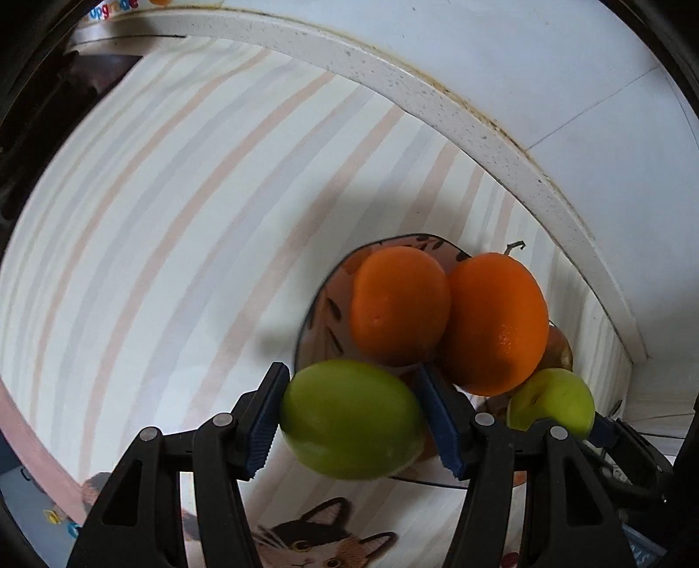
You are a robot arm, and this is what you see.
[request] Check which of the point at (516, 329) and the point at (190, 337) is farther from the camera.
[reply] the point at (190, 337)
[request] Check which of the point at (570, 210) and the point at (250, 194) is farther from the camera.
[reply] the point at (570, 210)
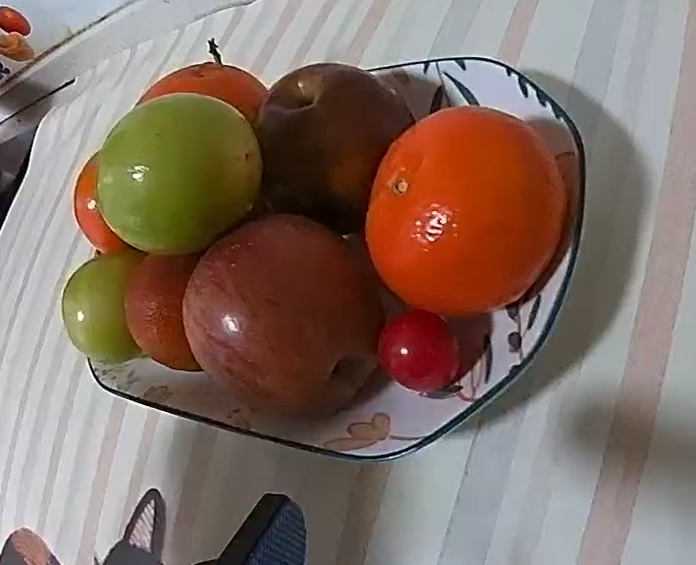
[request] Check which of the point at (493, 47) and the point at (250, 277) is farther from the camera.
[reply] the point at (493, 47)
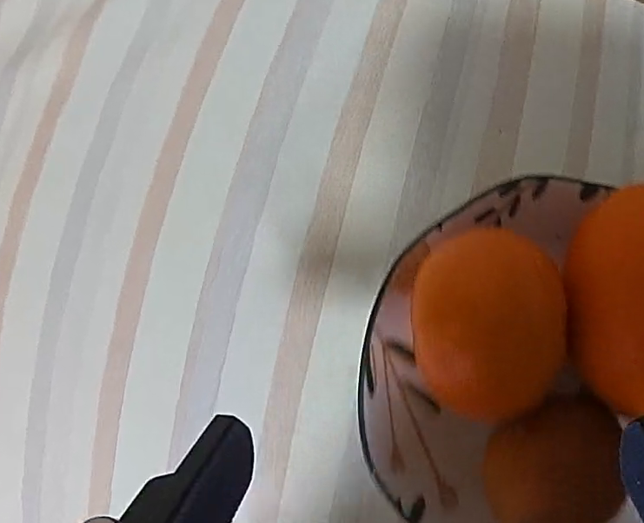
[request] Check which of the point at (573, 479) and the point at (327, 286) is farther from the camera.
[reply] the point at (327, 286)
